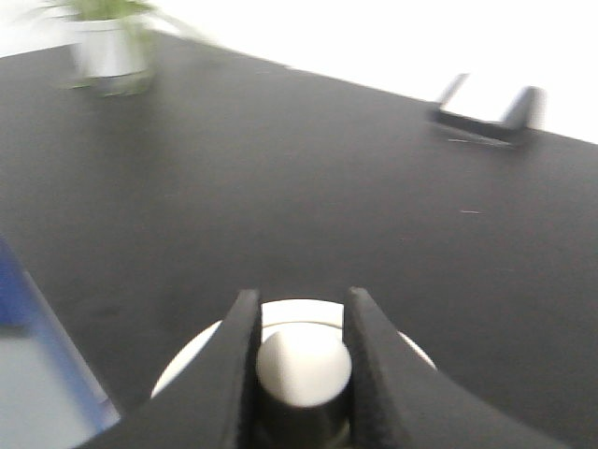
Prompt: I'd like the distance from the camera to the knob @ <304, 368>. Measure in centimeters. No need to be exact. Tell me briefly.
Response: 10 cm from the camera.

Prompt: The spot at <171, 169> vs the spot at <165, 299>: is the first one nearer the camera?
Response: Nope

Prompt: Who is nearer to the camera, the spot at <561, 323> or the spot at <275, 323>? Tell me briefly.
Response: The spot at <275, 323> is the nearer one.

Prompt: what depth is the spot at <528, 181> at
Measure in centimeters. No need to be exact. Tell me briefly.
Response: Maybe 63 cm.

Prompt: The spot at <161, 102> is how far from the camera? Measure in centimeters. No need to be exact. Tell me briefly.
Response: Somewhere near 97 cm.

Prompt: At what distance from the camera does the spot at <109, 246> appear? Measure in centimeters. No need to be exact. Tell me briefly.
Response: Roughly 54 cm from the viewpoint.

